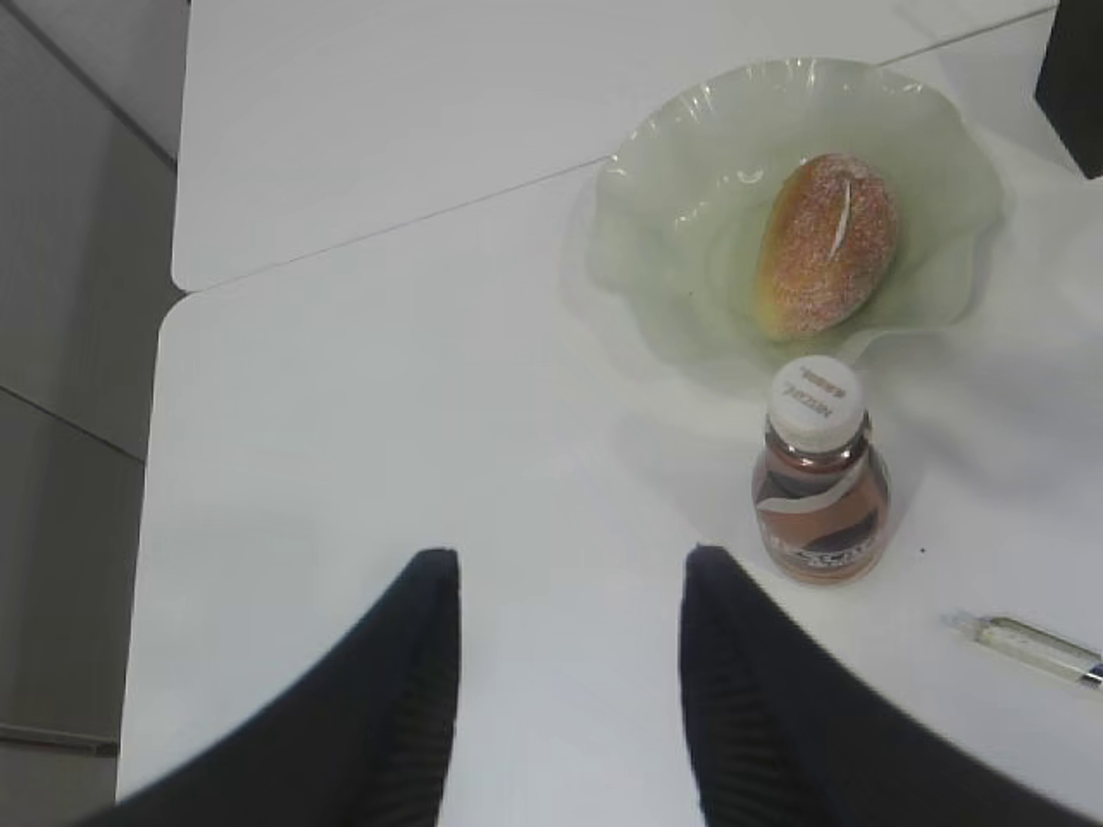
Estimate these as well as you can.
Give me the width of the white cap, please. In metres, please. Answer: 0.031 metres.
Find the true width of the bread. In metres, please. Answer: 0.064 metres.
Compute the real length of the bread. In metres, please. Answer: 0.103 metres.
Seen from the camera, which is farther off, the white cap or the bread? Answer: The bread.
